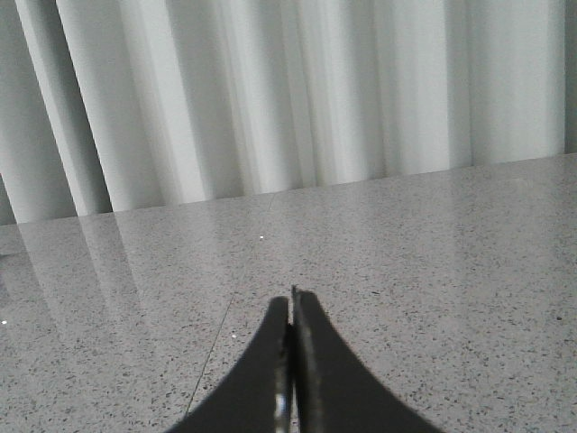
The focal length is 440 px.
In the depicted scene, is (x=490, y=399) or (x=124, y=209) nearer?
(x=490, y=399)

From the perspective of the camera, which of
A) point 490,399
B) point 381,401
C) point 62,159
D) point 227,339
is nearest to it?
point 381,401

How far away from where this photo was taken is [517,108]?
672mm

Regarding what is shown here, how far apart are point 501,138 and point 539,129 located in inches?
2.05

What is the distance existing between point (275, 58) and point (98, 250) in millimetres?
367

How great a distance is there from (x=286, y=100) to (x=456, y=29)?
0.265m

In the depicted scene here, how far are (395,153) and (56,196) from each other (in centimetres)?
58.9

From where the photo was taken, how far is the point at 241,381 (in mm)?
75

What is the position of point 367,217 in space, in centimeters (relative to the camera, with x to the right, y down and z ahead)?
(9.9, 1.4, 53.5)

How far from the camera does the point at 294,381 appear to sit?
9.3 centimetres

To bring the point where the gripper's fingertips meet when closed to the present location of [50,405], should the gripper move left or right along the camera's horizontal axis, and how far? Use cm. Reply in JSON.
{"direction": "left", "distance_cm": 15.5}

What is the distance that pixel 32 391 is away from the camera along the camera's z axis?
12.06 inches

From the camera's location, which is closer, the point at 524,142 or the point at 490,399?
the point at 490,399

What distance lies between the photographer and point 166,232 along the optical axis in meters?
0.599

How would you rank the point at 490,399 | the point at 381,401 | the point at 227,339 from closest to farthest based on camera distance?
1. the point at 381,401
2. the point at 490,399
3. the point at 227,339

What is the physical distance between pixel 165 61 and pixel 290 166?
0.810ft

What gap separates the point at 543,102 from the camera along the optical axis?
2.137ft

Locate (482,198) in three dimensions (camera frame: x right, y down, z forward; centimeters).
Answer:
(23.7, -0.9, 53.7)

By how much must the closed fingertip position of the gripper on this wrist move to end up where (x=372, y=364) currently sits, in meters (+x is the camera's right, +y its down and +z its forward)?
(0.052, 0.067, 0.162)

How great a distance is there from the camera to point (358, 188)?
26.30 inches

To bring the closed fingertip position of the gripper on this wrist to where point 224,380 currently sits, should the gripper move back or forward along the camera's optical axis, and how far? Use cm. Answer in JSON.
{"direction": "back", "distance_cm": 4.0}

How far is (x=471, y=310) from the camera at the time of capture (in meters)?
0.319

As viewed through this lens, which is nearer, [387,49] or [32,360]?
[32,360]

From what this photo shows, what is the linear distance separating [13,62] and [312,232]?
0.572 meters

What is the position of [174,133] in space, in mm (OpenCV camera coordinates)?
(-178, -116, 710)

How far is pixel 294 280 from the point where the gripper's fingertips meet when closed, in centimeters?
29.0

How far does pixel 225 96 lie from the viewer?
0.711 m
